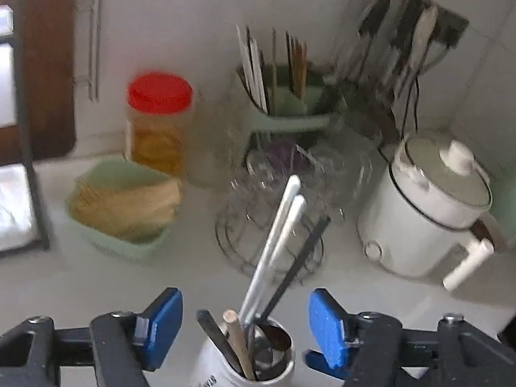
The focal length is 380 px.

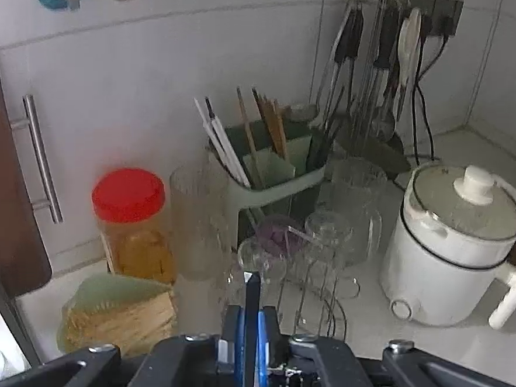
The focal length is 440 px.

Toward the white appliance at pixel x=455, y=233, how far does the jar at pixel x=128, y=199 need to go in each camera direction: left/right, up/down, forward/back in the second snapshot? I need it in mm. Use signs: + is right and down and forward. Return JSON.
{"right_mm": 395, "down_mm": 42, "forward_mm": -26}
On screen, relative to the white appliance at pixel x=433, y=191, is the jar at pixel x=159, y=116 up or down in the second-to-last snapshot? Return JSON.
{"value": "up"}
